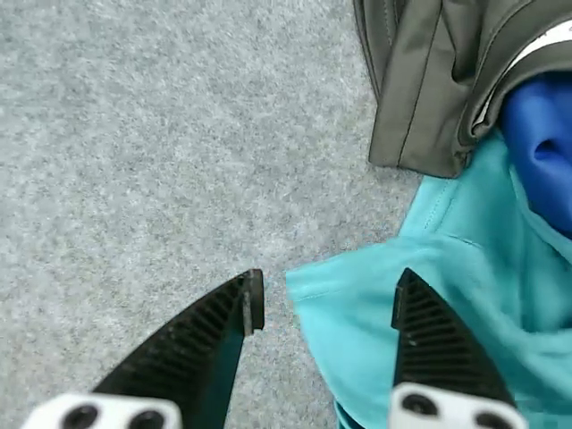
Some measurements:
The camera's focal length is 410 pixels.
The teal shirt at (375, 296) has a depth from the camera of 21.2 centimetres.
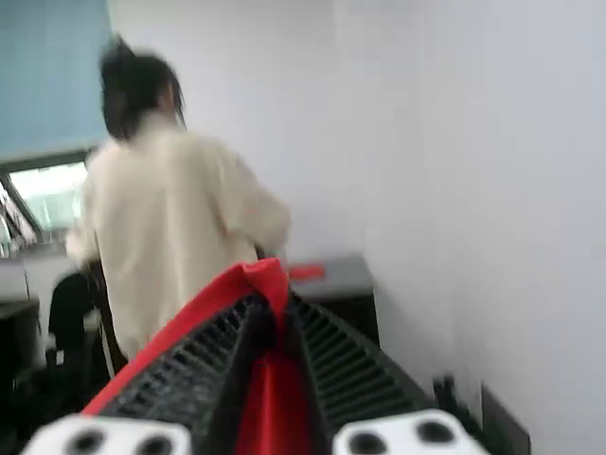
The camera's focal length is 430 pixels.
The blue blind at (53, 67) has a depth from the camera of 195.4 centimetres.
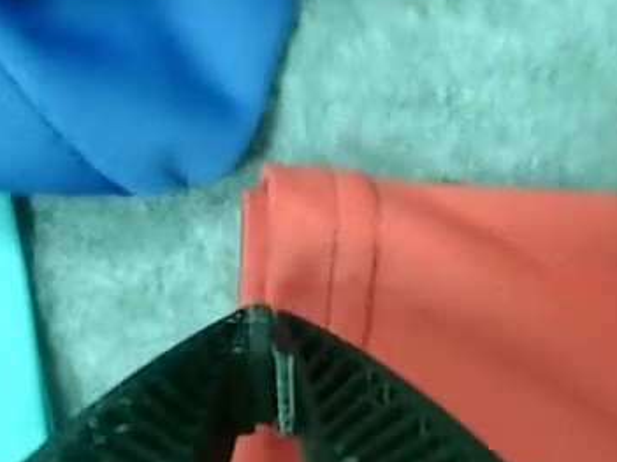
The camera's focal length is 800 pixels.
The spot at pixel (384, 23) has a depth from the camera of 14.9 centimetres.
